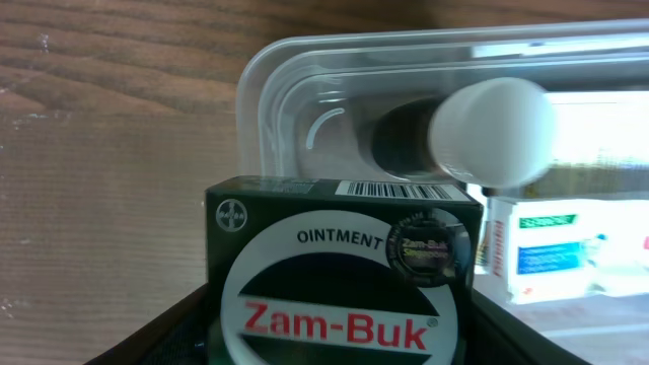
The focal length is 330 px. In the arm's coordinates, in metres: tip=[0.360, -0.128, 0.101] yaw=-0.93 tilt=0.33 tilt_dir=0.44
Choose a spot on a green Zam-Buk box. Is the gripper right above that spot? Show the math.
Green Zam-Buk box: at (341, 257)
Going straight down, the gripper lands at: (323, 299)
Gap right in the picture ≈ 0.002 m
Gap up in the picture ≈ 0.021 m
Picture right, in the arm's axes = (cos(yaw), sin(yaw)) = (cos(-0.93), sin(-0.93)) = (0.598, -0.802)
Picture up, in the arm's axes = (-sin(yaw), cos(yaw)) = (0.802, 0.598)
Move = gap right * picture right + gap up * picture up = 0.002 * (0.598, -0.802) + 0.021 * (0.802, 0.598) = (0.018, 0.011) m
Goal = tip + move = (0.360, -0.128) + (0.018, 0.011) = (0.378, -0.117) m
Distance to move = sqrt(0.018^2 + 0.011^2) = 0.021 m
Lined up (within 0.02 m)? 0.021 >= 0.02, so no
